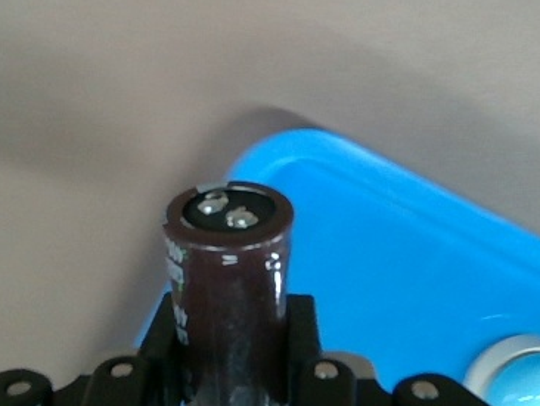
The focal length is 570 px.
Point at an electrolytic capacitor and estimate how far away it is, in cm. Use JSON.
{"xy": [227, 231], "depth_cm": 12.4}
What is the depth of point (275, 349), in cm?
13.2
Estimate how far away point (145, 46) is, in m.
0.263
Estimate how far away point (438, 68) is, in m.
0.288
